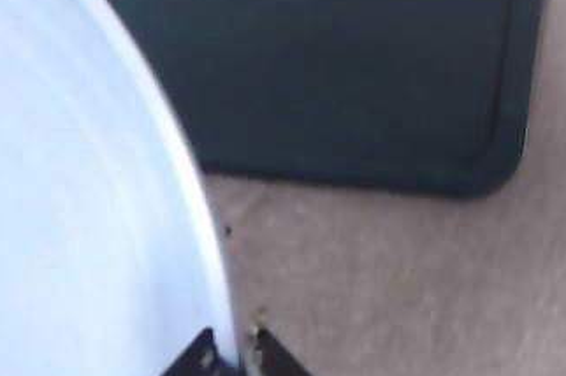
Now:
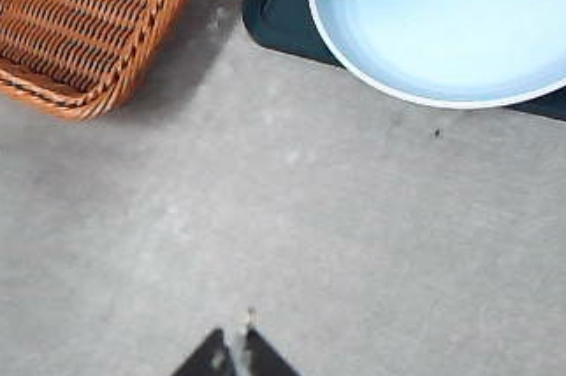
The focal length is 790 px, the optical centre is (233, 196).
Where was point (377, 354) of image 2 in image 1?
out of view
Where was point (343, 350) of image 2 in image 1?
out of view
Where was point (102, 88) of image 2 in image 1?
out of view
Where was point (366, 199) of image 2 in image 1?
hidden
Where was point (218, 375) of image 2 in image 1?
on the gripper
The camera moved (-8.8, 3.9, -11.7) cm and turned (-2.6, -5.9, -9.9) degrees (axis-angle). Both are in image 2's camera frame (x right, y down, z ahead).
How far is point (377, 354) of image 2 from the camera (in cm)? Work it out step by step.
Match in image 1: out of view, so can't triangulate
Estimated depth ≈ 43.0 cm
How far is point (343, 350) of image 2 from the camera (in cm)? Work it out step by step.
Match in image 1: out of view, so can't triangulate
Estimated depth ≈ 43.6 cm
